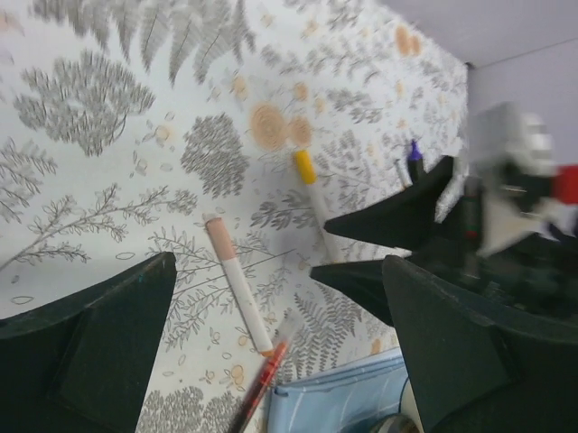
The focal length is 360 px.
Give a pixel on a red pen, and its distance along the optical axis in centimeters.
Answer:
[257,388], 28.6 centimeters

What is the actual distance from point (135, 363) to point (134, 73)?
18.1cm

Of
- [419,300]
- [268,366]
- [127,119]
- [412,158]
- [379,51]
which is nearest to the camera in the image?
[419,300]

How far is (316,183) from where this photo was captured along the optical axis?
346 mm

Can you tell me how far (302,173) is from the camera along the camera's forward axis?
32.8cm

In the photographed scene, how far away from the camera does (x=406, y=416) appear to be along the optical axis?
0.413m

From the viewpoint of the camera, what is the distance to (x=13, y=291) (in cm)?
17.8

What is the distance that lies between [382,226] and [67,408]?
257 mm

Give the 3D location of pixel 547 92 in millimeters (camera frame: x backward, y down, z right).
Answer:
(-608, -222, 462)

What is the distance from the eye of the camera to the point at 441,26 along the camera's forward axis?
0.519 meters

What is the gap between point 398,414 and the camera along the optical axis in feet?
1.311

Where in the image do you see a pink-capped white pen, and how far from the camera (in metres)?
(237,293), 0.266 metres

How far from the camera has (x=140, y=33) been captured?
22.3 centimetres

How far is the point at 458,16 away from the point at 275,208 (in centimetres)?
42.3

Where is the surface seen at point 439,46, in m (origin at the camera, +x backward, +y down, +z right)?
(-0.558, -0.276, 0.251)

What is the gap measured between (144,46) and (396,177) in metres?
0.338

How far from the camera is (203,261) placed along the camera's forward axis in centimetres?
25.6

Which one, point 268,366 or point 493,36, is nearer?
point 268,366

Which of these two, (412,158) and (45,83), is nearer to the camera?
(45,83)

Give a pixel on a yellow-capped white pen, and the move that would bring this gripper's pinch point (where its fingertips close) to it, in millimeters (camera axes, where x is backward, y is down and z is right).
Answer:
(312, 185), offset (-191, -51, 30)
